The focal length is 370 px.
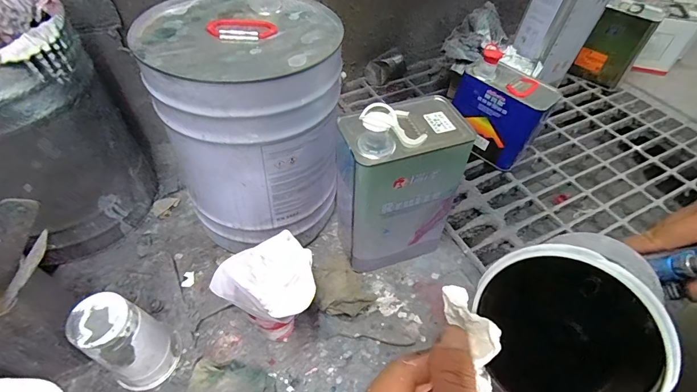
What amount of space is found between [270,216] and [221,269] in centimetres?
11.6

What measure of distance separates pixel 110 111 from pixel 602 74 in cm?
116.9

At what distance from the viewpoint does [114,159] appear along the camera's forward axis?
0.589 meters

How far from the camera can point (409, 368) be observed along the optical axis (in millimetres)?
196

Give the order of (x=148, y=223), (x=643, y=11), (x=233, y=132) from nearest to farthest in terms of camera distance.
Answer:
(x=233, y=132)
(x=148, y=223)
(x=643, y=11)

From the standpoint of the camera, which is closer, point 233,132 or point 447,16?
point 233,132

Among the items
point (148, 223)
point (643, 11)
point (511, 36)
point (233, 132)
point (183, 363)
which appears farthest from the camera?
point (511, 36)

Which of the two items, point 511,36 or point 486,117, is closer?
point 486,117

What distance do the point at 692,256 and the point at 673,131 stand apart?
0.878m

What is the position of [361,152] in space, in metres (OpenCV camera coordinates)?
(0.017, -0.054, 0.460)

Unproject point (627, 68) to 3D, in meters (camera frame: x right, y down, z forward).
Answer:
(0.749, -0.343, 0.995)

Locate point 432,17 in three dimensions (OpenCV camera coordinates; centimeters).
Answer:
(22.4, -47.5, 98.7)

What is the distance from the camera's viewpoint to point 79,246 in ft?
2.050

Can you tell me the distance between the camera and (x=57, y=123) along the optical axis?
0.490 metres

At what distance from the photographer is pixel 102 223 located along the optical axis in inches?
24.20

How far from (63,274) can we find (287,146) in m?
0.467

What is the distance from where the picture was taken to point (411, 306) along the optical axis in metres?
0.595

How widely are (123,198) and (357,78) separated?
0.635 metres

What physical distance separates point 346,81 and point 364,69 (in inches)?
2.33

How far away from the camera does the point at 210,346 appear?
553 millimetres

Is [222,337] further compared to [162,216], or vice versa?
[162,216]

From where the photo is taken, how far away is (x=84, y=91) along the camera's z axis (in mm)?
514

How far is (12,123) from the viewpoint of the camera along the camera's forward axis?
45.6cm
